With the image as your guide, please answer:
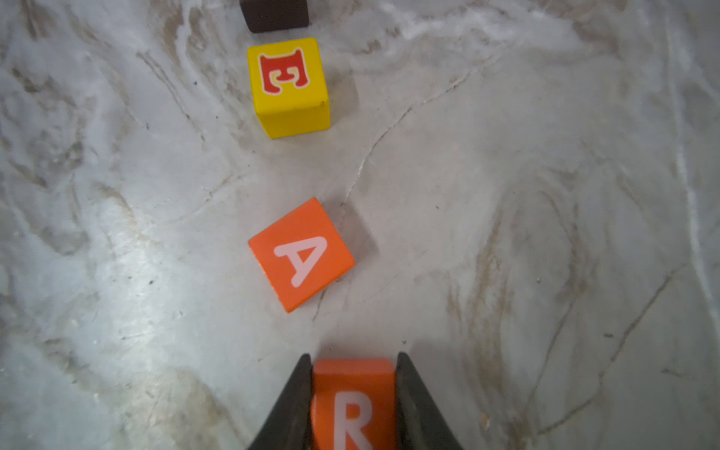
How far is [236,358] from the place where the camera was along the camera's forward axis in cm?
9.8

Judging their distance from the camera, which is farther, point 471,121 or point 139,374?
point 471,121

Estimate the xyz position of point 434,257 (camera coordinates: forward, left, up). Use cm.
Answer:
(10.9, -3.4, -1.4)

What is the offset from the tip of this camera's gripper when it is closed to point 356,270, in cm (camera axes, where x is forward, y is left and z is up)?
(1.1, 0.0, 3.2)

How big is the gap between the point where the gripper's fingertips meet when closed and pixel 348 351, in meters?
0.007

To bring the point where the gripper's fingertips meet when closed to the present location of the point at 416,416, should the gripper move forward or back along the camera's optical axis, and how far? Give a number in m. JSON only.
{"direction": "back", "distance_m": 0.029}

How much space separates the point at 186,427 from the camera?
93 millimetres

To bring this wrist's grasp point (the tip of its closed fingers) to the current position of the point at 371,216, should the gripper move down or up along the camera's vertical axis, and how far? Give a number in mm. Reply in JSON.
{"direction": "up", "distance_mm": 53}

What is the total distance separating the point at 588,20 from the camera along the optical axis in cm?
13.5

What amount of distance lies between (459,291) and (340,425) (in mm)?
65

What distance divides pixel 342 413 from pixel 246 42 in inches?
6.03

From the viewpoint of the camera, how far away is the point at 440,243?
11.0 centimetres

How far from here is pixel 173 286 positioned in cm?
10.1

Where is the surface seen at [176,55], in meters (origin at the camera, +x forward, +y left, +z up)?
(0.119, 0.084, 0.074)

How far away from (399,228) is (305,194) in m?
0.044

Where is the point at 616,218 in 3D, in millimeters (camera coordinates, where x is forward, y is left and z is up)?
(116, -121, 2)

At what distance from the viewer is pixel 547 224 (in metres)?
0.114

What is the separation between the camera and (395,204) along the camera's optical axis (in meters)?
0.112

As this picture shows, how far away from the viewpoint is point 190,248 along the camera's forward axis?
10.4cm

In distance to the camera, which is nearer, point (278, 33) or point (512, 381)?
point (512, 381)

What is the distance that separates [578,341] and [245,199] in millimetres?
152

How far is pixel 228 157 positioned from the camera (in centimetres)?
11.2

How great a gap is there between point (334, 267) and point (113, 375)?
9.2 cm

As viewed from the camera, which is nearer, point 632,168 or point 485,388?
point 485,388
